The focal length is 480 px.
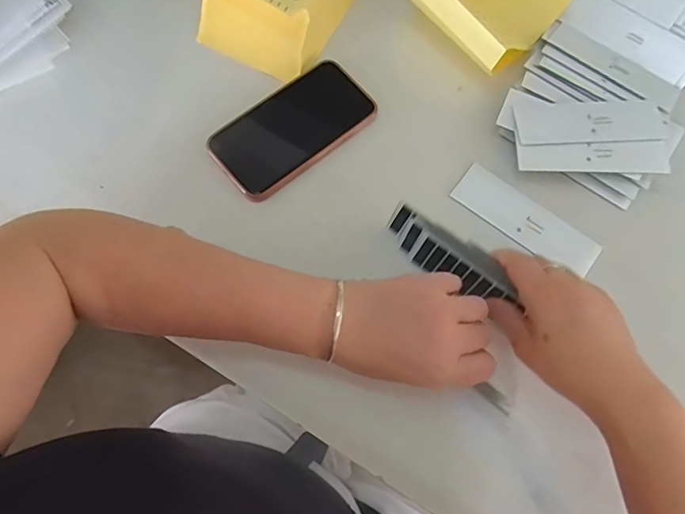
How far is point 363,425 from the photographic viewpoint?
1.226 ft

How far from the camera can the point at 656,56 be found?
49.4 cm

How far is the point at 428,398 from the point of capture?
37.5cm

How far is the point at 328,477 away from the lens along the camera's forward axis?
1.546 feet

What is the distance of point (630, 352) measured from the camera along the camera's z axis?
0.999 ft

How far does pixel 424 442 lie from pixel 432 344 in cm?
9.7

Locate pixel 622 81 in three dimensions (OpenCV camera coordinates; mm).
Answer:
(273, -170, 475)

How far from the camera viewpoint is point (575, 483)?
1.238 feet

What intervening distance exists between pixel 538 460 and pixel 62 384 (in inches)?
39.75

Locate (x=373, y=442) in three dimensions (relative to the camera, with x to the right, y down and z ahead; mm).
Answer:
(24, 143, 371)

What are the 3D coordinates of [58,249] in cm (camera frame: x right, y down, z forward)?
(-17.5, -0.4, 29.3)

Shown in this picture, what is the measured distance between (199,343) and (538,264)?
264 mm

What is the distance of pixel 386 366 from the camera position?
12.51 inches

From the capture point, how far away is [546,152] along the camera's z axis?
438mm

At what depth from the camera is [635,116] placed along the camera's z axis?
1.481ft

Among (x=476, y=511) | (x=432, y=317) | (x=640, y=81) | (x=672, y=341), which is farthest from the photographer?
(x=640, y=81)

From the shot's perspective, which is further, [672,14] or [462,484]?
[672,14]

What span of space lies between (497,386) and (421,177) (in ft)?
0.627

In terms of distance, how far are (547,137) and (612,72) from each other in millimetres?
117

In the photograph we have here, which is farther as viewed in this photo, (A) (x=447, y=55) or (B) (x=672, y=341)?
(A) (x=447, y=55)

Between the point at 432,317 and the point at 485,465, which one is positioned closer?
the point at 432,317

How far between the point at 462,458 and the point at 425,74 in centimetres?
34.8

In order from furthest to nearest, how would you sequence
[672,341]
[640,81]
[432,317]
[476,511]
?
[640,81], [672,341], [476,511], [432,317]
